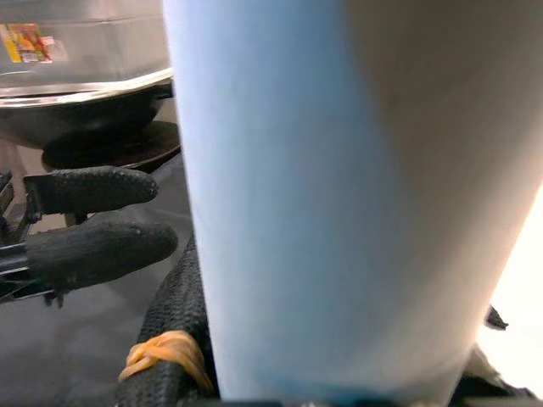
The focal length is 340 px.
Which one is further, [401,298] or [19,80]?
[19,80]

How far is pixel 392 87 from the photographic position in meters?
0.038

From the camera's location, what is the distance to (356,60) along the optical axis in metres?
0.038

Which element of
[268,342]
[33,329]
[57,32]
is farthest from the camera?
[57,32]

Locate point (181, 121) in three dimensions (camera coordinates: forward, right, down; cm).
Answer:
(5.4, -1.4, -1.2)

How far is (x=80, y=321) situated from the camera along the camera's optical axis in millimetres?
246

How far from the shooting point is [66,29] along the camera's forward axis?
460mm

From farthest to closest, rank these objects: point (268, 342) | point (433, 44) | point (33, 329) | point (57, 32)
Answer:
point (57, 32) → point (33, 329) → point (268, 342) → point (433, 44)

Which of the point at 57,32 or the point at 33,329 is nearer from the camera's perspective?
the point at 33,329

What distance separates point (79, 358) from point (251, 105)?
0.801 feet

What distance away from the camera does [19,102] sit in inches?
17.58

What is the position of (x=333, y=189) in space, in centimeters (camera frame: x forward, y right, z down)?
(4.4, 0.8, -0.1)

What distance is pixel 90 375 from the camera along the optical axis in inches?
8.25

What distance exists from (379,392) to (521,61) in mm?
55

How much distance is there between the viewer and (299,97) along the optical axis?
0.040 metres

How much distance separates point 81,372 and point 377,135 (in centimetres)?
24.4

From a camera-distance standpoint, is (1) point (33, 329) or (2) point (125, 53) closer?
(1) point (33, 329)

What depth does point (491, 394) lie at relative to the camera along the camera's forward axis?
61 millimetres

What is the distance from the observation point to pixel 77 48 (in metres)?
0.471

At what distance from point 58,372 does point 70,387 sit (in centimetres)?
1.7

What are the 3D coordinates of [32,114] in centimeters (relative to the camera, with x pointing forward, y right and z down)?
(46.0, -32.2, -11.3)

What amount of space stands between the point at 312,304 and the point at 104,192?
0.158m
